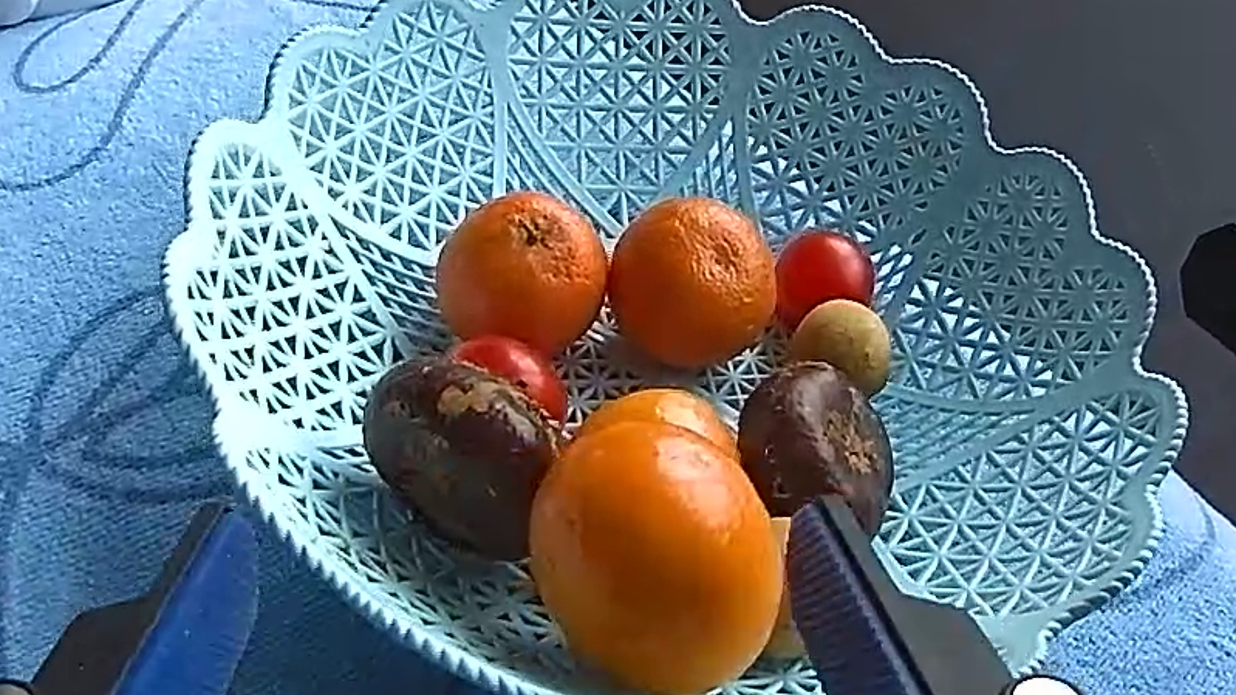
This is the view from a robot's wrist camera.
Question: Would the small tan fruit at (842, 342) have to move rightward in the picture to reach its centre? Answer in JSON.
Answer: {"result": "no"}

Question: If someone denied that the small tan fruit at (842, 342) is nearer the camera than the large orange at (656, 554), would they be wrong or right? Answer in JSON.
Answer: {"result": "right"}

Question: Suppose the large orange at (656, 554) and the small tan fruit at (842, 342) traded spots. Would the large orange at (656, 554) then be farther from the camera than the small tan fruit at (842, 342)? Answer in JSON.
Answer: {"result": "yes"}

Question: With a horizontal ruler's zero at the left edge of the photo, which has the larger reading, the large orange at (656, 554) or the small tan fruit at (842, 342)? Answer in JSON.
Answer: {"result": "the small tan fruit"}

